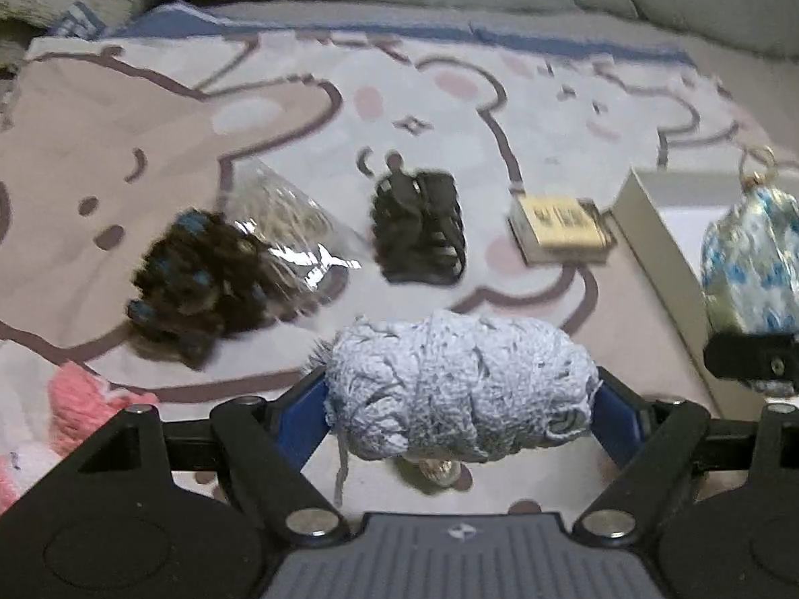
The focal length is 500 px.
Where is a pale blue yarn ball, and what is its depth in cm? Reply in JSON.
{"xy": [455, 373], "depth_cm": 12.3}
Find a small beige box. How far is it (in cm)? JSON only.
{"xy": [559, 229], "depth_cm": 37.4}
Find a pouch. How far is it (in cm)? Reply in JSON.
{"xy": [771, 266], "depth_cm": 18.3}
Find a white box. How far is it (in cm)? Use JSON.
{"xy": [657, 232], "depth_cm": 38.2}
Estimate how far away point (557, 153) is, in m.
0.485
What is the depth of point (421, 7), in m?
0.676
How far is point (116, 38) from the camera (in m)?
0.403
